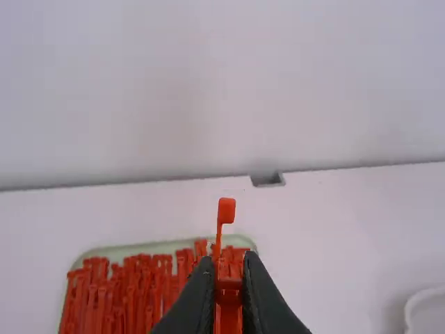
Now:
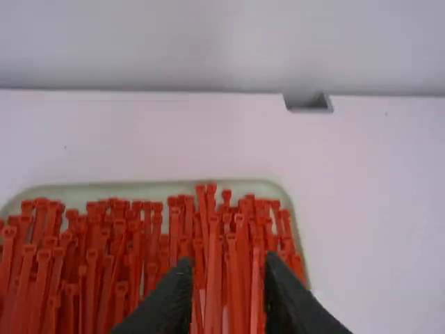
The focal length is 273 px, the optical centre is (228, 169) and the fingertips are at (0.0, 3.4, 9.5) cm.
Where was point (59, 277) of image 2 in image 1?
[111, 304]
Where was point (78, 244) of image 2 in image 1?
[120, 284]
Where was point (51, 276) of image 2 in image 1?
[106, 303]
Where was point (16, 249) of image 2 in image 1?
[83, 289]
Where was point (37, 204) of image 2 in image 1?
[92, 260]
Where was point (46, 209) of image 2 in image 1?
[99, 263]
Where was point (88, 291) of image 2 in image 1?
[129, 312]
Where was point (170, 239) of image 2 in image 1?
[178, 278]
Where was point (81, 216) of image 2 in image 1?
[121, 267]
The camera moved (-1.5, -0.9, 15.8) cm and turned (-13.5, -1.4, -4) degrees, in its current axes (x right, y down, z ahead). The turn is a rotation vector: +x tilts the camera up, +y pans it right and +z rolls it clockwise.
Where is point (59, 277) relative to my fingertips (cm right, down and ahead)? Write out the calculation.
In image 1: (111, 304)
Lens distortion: small
Without the rotation = (111, 304) rotated by (13.5, 1.4, 4) degrees = (121, 223)
Parallax in x = 121 - 59 = 62 px
Pixels from centre = 121 - 228 = -107 px
Depth = (focal length × move right - pixels from centre × move ahead) / parallax = (273 × (-1.5) - (-107) × 15.8) / 62 = (-409.5 - (-1690.6)) / 62 = 1281.1 / 62 = 20.7 cm
Right of the camera ≈ -13.1 cm
Down from the camera ≈ 8.3 cm
From the fingertips = (right, down, depth) - fingertips = (-13.1, 8.3, 20.7) - (0.0, 3.4, 9.5) = (-13.1, 4.9, 11.2) cm
Between the fingers? no
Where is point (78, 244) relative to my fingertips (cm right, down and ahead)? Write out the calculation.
In image 1: (120, 284)
Lens distortion: small
Without the rotation = (120, 284) rotated by (13.5, 1.4, 4) degrees = (129, 206)
Parallax in x = 129 - 78 = 51 px
Pixels from centre = 129 - 228 = -99 px
Depth = (focal length × move right - pixels from centre × move ahead) / parallax = (273 × (-1.5) - (-99) × 15.8) / 51 = (-409.5 - (-1564.2)) / 51 = 1154.7 / 51 = 22.6 cm
Right of the camera ≈ -12.7 cm
Down from the camera ≈ 6.3 cm
From the fingertips = (right, down, depth) - fingertips = (-12.7, 6.3, 22.6) - (0.0, 3.4, 9.5) = (-12.7, 2.9, 13.1) cm
Between the fingers? no
